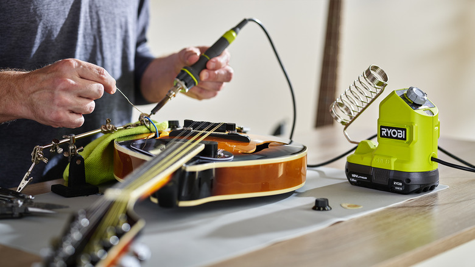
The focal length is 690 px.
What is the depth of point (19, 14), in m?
1.129
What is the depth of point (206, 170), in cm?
80.0
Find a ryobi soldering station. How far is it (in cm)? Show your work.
Location: (393, 136)
Edges: (364, 71), (415, 192)
Span in pixels = sqrt((415 - 364)^2 + (192 - 71)^2) = 131 px
True span ≈ 17.2 cm
Distance = focal length * true span / span in pixels = 690 * 17.2 / 131 = 90.6 cm
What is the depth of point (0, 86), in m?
0.955
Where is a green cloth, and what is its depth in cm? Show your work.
Location: (105, 153)
Edges: (66, 180), (166, 122)
Span in pixels = sqrt((166 - 66)^2 + (180 - 122)^2) = 116 px
True span ≈ 15.5 cm
Distance = focal length * true span / span in pixels = 690 * 15.5 / 116 = 92.2 cm
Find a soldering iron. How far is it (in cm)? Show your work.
Location: (197, 67)
Edges: (150, 114), (246, 19)
Span in pixels = sqrt((246 - 150)^2 + (114 - 19)^2) = 135 px
True span ≈ 20.0 cm
Distance = focal length * true span / span in pixels = 690 * 20.0 / 135 = 102.2 cm
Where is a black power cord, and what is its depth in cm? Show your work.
Location: (284, 74)
Edges: (256, 19), (293, 136)
Span in pixels = sqrt((293 - 256)^2 + (136 - 19)^2) = 123 px
True span ≈ 19.9 cm
Distance = focal length * true span / span in pixels = 690 * 19.9 / 123 = 111.6 cm
